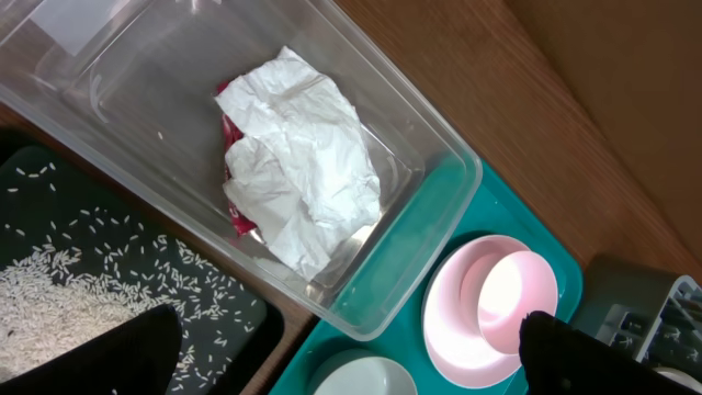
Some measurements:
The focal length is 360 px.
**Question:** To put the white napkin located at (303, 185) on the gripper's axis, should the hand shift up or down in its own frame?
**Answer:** Down.

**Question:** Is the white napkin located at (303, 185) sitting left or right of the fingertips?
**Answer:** Left.

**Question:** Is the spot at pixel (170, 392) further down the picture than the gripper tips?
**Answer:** Yes.

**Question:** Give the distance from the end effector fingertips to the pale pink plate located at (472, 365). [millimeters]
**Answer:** 417 millimeters.

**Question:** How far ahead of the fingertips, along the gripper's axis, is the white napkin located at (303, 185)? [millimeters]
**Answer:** 208 millimeters.

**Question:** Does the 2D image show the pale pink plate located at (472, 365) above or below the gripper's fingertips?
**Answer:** Below.

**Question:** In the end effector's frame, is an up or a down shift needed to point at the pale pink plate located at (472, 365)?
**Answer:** Down.

